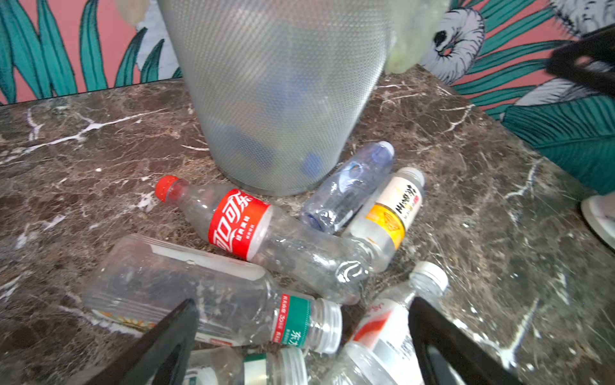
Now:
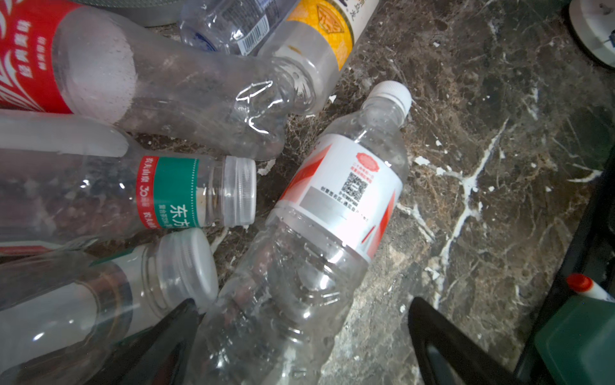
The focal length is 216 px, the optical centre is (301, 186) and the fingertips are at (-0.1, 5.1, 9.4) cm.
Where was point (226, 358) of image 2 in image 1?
out of view
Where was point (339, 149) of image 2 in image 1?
[397, 314]
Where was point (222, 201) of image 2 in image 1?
[321, 334]
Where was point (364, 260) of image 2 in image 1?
out of view
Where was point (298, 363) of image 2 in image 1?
out of view
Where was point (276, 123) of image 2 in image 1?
[357, 285]
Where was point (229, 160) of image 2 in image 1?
[326, 304]
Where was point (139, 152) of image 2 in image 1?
[278, 290]
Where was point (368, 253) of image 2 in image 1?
out of view
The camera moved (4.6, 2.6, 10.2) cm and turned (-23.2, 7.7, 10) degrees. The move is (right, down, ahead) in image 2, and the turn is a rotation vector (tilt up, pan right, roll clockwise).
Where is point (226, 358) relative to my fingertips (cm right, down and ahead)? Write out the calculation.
Match in image 1: out of view, so can't triangulate
Estimated depth ≈ 8.8 cm
Right of the camera ≈ -3.0 cm
Down from the camera ≈ 6.6 cm
Offset = (right, down, depth) - fingertips = (-3.0, 6.6, 8.8) - (-0.1, 5.1, 9.4) = (-2.9, 1.5, -0.6) cm
Is that point where the fingertips would close? maybe
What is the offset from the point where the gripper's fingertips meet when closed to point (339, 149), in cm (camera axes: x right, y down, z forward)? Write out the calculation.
Match in image 1: (397, 314)
Lens distortion: small, but non-square pixels can throw off triangulation
Estimated depth ≈ 12.0 cm
Right of the camera ≈ 2.1 cm
Down from the camera ≈ -1.9 cm
Offset = (right, down, depth) - fingertips = (2.1, -1.9, 12.0) - (-0.1, 5.1, 9.4) = (2.2, -7.0, 2.6) cm
Is that point where the fingertips would close? no
